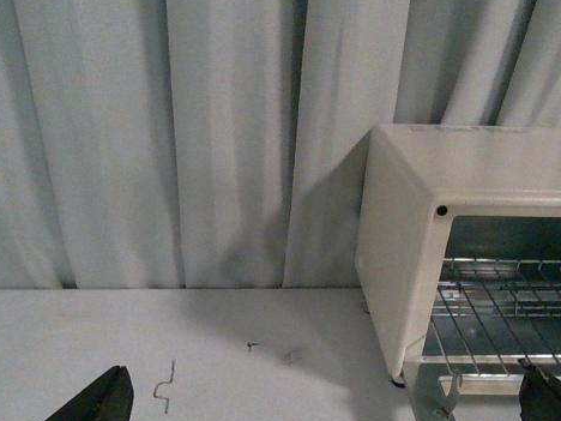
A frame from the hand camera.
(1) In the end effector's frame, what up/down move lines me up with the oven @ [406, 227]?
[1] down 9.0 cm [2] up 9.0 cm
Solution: 1
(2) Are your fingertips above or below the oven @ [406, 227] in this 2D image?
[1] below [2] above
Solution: 1
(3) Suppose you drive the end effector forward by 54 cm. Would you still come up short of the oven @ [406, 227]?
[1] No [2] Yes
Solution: 1
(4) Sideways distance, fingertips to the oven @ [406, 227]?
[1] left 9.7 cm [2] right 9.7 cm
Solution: 2
